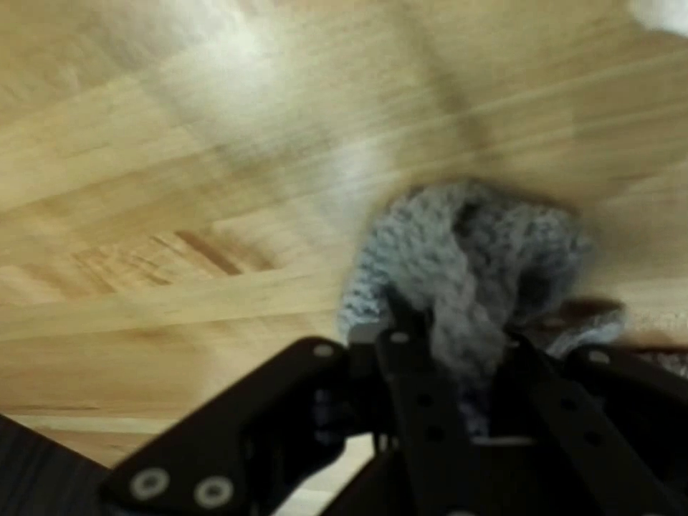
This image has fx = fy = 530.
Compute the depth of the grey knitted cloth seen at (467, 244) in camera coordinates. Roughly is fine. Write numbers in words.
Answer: thirteen centimetres
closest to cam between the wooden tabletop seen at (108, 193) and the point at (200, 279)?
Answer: the wooden tabletop seen at (108, 193)
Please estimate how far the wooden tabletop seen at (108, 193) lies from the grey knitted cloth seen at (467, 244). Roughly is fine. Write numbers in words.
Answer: eleven centimetres
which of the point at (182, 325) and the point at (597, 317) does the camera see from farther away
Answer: the point at (182, 325)
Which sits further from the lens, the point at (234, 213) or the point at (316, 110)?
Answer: the point at (234, 213)
